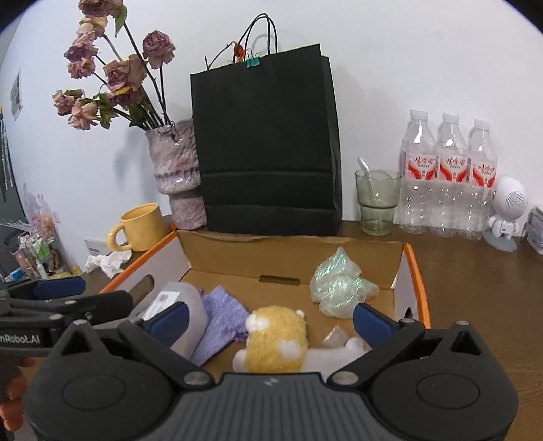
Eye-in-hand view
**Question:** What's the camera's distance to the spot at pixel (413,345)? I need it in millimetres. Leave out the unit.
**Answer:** 72

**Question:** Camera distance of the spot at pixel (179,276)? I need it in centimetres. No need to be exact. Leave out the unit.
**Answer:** 37

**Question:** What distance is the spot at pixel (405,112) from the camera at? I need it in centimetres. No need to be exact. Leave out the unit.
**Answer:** 37

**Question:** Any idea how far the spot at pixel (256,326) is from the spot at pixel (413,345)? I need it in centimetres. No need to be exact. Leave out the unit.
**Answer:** 16

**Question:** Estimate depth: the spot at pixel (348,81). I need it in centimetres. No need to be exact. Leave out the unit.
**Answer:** 38

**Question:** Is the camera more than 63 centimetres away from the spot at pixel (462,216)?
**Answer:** No

